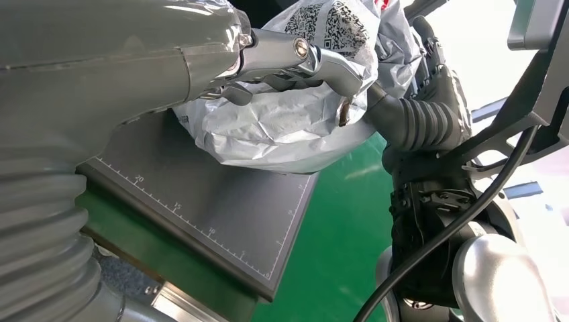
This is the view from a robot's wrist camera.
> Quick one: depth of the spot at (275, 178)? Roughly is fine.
About 40cm from the camera.
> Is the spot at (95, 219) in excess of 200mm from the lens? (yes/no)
Yes.
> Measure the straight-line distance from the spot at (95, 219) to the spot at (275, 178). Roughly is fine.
My estimate is 21cm.
